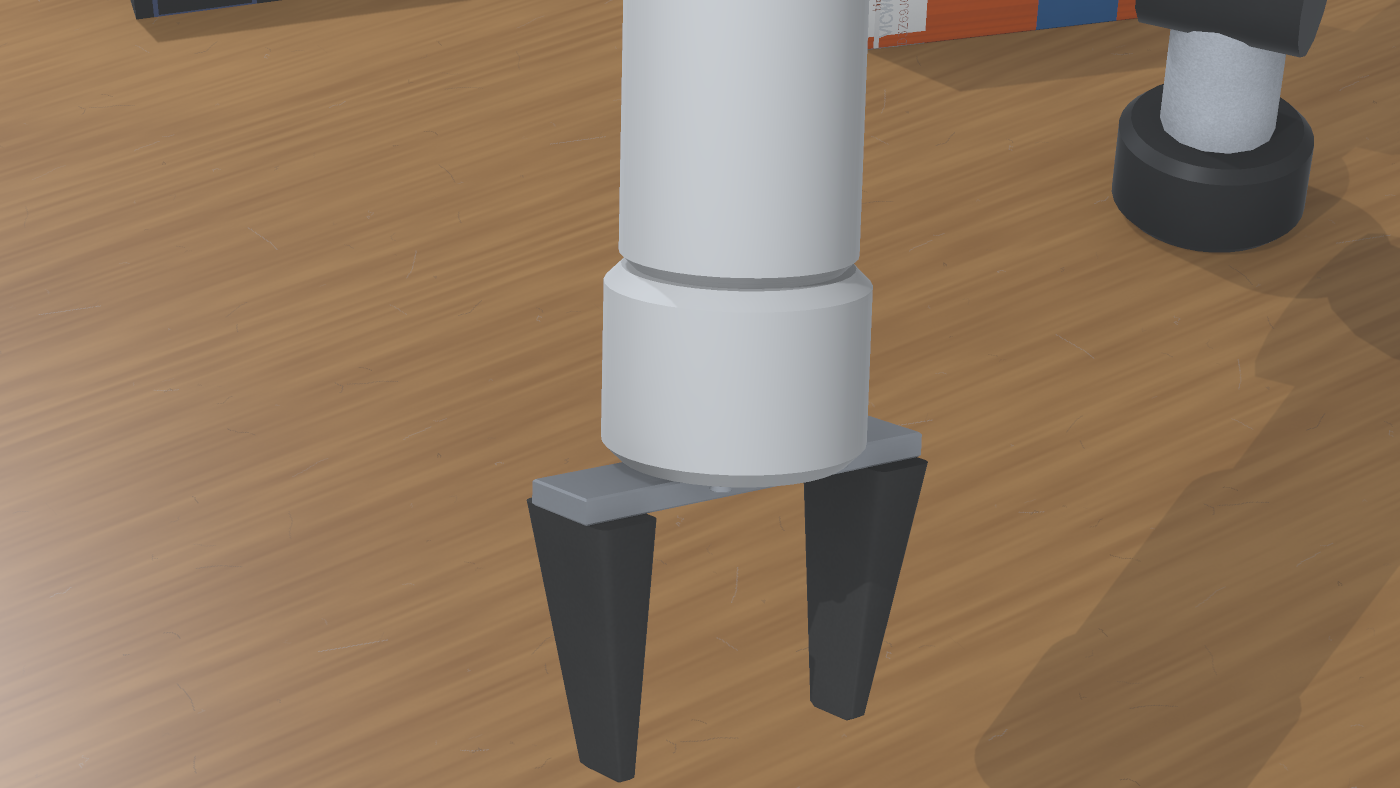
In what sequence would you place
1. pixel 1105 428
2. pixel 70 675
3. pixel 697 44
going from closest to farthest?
pixel 697 44 → pixel 70 675 → pixel 1105 428

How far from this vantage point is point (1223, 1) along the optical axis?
1.07 metres

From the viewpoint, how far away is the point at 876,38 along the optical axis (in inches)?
48.35

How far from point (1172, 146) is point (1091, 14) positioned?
0.15m

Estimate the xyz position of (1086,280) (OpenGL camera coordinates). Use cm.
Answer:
(13.5, 4.0, -110.9)

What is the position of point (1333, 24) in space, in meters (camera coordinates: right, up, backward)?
(0.250, 0.146, -1.252)

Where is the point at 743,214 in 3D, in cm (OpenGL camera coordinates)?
(0.9, 3.8, -67.3)

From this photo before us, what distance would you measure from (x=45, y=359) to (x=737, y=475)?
44.3 cm

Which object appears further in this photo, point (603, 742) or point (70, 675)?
point (70, 675)

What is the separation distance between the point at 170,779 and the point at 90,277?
255 millimetres

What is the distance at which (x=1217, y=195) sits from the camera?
1.10 m

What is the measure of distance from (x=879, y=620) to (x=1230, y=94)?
16.32 inches

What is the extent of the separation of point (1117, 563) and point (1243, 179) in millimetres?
182

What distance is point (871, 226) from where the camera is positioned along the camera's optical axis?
1134 mm

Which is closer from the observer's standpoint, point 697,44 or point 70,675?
point 697,44

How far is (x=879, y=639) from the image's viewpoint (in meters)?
0.74

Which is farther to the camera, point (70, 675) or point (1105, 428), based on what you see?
point (1105, 428)

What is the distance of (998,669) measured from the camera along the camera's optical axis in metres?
0.95

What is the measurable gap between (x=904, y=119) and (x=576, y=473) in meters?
0.52

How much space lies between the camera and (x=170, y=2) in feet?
4.07

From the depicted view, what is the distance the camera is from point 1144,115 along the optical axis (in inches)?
44.50

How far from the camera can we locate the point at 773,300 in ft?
2.22

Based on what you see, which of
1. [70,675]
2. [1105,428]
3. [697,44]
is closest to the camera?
[697,44]
